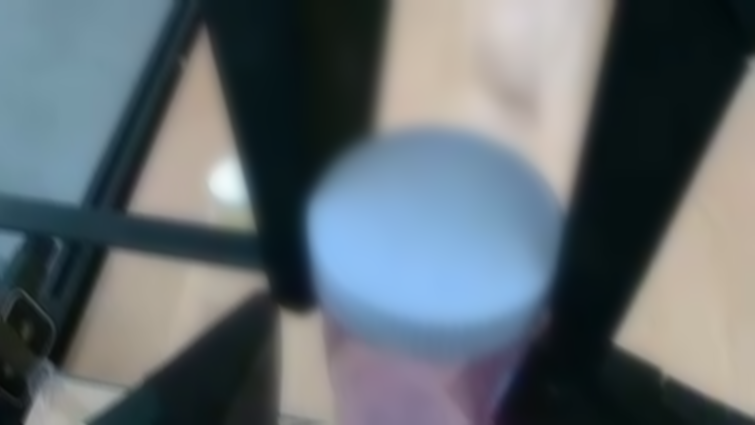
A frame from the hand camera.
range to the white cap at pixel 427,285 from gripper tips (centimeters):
4.3
